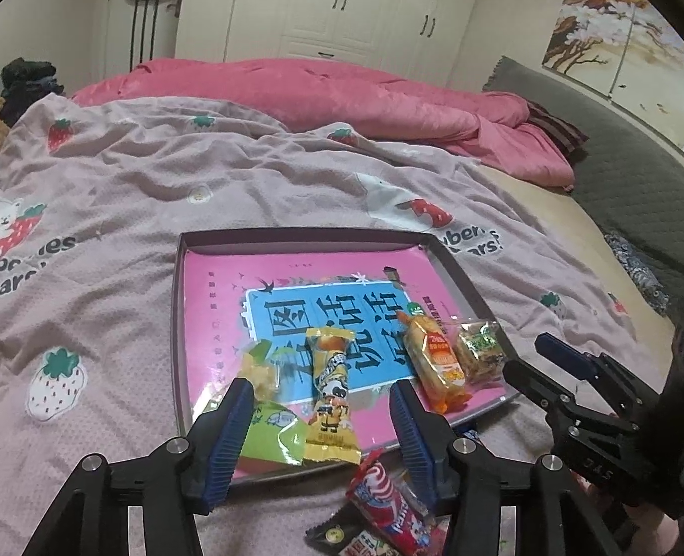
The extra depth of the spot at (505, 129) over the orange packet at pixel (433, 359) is 90.4 cm.
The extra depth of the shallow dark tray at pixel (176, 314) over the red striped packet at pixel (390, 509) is 7.2 cm.
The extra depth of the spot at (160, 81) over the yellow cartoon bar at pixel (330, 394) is 36.5 cm.
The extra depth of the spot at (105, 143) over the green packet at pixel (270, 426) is 18.7 cm.
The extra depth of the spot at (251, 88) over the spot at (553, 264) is 9.3 cm.
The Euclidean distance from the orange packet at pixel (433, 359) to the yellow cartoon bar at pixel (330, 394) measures 10.1 cm.
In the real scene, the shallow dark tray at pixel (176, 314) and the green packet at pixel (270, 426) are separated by 11.4 cm, point to point.
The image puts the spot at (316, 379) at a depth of 21.3 cm.
